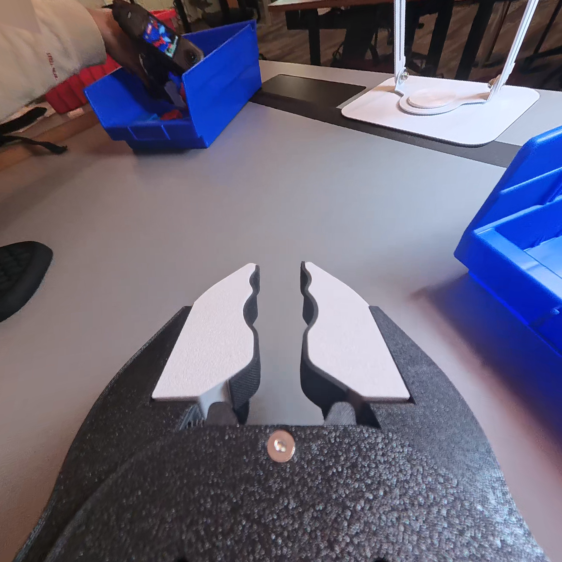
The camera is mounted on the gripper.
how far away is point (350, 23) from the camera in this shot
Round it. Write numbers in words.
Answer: One hundred forty-eight centimetres
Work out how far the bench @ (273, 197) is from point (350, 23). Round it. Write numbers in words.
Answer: One hundred ninety-seven centimetres
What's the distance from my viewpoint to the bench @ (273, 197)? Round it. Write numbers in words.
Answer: Thirty centimetres
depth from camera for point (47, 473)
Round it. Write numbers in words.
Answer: Seventeen centimetres
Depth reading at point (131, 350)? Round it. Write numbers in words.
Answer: Twenty-one centimetres
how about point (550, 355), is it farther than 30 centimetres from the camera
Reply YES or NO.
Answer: NO
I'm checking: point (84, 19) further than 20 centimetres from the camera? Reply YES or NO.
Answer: YES
